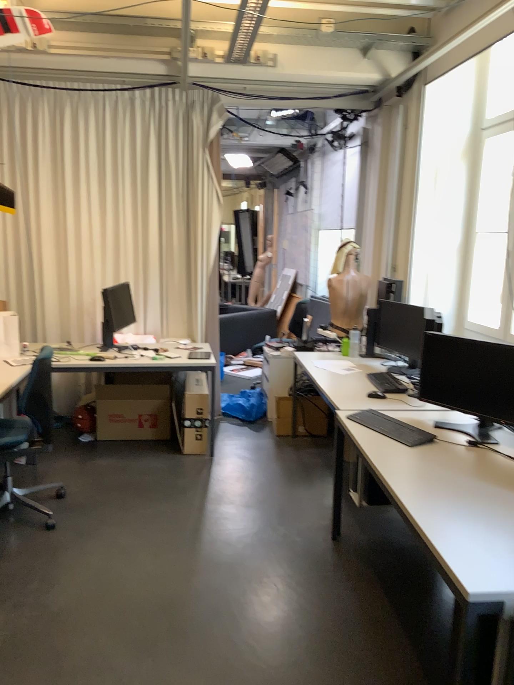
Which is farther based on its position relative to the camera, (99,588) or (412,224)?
(412,224)

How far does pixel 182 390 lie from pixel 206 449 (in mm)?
504

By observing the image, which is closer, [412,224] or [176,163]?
[412,224]

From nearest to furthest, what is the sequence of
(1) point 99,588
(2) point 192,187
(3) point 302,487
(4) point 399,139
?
1. (1) point 99,588
2. (3) point 302,487
3. (4) point 399,139
4. (2) point 192,187

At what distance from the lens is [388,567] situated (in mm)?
2902

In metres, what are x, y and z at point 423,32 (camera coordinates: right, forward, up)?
(1.26, 4.31, 2.29)

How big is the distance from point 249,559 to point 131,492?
1.08 m

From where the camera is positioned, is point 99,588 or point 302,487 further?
point 302,487

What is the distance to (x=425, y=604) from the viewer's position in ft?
8.37

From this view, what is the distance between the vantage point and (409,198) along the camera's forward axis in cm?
455

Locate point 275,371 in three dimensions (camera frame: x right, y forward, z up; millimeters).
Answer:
(168, 4832, -313)

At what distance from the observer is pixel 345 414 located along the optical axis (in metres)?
2.97

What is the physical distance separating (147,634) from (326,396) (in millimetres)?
1670

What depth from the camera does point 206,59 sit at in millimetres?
4082

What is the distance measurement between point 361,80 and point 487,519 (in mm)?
3584

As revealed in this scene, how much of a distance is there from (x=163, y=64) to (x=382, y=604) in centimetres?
375

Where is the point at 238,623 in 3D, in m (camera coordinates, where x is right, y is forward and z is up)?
(-0.08, 2.46, -1.24)

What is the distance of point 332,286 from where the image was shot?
16.1 ft

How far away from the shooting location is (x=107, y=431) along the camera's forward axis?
4.53 m

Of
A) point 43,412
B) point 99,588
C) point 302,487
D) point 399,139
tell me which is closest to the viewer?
point 99,588

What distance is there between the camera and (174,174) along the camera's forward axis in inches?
195

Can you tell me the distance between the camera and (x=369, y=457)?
245 cm

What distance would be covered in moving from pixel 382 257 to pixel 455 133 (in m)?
1.10
